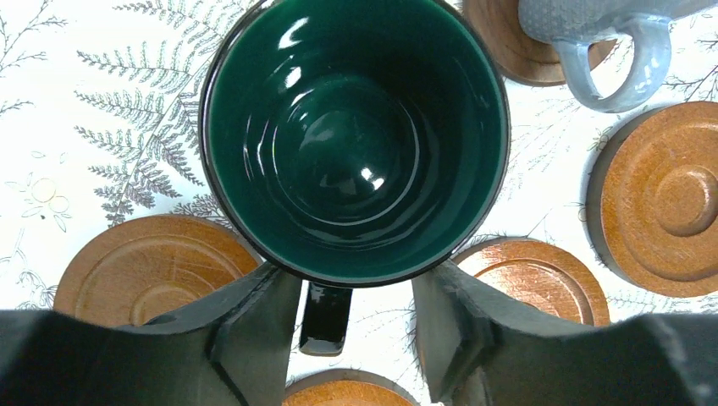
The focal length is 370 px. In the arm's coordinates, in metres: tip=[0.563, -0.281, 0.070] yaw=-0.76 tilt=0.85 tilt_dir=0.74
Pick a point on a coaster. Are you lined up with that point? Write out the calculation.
Coaster: at (651, 196)
Going straight down, the gripper lands at: (355, 252)
Offset right in the picture ≈ 0.168 m
Offset up in the picture ≈ 0.023 m
Picture right, in the arm's axes = (cos(yaw), sin(yaw)) = (cos(-0.76), sin(-0.76)) = (0.725, -0.689)
Picture up, in the arm's axes = (-sin(yaw), cos(yaw)) = (0.689, 0.725)
Move = offset right × picture right + offset up × picture up = 0.168 × (0.725, -0.689) + 0.023 × (0.689, 0.725) = (0.138, -0.099) m
Target = tip + move = (0.563, -0.281) + (0.138, -0.099) = (0.701, -0.380) m
Length of the move = √(0.138² + (-0.099)²) = 0.170 m
Lined up (within 0.02 m)? 0.170 ≥ 0.02, so no
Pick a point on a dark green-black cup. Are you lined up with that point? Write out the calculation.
Dark green-black cup: at (355, 110)
Going straight down, the gripper lands at: (355, 252)
Offset right in the picture ≈ -0.001 m
Offset up in the picture ≈ 0.052 m
Picture right, in the arm's axes = (cos(yaw), sin(yaw)) = (cos(-0.76), sin(-0.76)) = (0.725, -0.689)
Picture up, in the arm's axes = (-sin(yaw), cos(yaw)) = (0.689, 0.725)
Move = offset right × picture right + offset up × picture up = -0.001 × (0.725, -0.689) + 0.052 × (0.689, 0.725) = (0.035, 0.038) m
Target = tip + move = (0.563, -0.281) + (0.035, 0.038) = (0.598, -0.243) m
Length of the move = √(0.035² + 0.038²) = 0.052 m
Lined up (within 0.02 m)? 0.052 ≥ 0.02, so no
